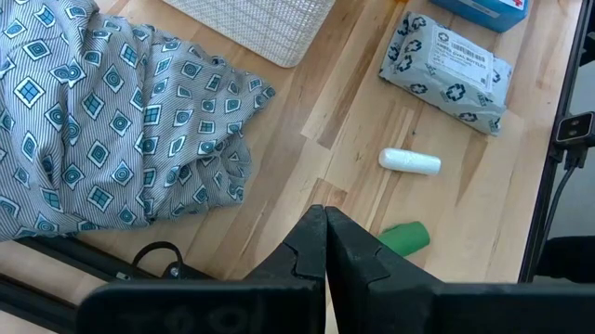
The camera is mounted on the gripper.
Prompt: Pushing the white tube from its left side in the image, would it travel toward the middle or the edge of the photo?
Response: The edge

Prompt: Is the white tube less or more of a hazard to an arm working on the right side of the view than to one on the left?
Response: More

Prompt: In a top-to-bottom list of what's in the photo, would the wipes pack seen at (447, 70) be placed after the white tube?
Response: No

Prompt: Were the wipes pack exchanged with an item placed at the very middle of the picture, in which direction, right or left, would the wipes pack be carried?
Response: Left

